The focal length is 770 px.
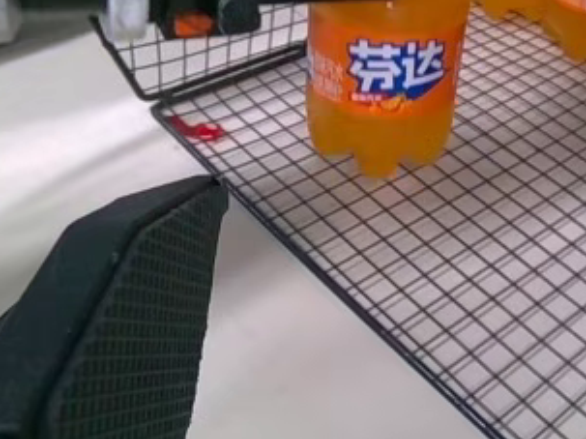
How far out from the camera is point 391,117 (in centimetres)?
30.6

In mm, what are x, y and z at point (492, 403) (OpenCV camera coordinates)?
(66, 61, 253)

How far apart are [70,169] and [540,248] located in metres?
0.204

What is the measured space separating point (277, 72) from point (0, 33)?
20.7 centimetres

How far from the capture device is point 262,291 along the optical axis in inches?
11.50

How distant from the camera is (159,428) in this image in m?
0.081

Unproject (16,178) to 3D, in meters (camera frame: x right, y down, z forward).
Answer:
(-0.116, -0.018, 0.346)

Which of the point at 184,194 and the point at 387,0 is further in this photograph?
the point at 387,0

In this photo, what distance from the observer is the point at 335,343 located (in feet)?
0.897

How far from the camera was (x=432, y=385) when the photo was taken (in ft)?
0.852

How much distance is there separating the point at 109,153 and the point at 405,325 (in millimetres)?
160

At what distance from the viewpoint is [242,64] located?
1.324 ft

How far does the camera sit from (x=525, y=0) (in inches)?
16.71

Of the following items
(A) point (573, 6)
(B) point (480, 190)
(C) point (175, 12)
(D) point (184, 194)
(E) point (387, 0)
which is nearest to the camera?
(D) point (184, 194)

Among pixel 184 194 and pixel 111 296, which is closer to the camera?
pixel 111 296

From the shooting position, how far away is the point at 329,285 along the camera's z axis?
0.958 ft

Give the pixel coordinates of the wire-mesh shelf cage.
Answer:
[579,339]

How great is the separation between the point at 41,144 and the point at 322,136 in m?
0.129
